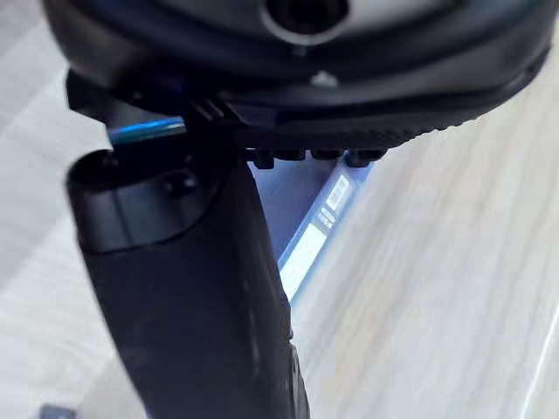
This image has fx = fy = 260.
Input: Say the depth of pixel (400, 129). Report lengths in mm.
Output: ~64mm
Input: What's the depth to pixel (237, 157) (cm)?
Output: ~6.1cm
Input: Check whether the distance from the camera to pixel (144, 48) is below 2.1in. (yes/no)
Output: Yes
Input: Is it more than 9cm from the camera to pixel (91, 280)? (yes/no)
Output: No
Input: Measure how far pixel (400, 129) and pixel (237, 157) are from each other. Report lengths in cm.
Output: ~4.0cm
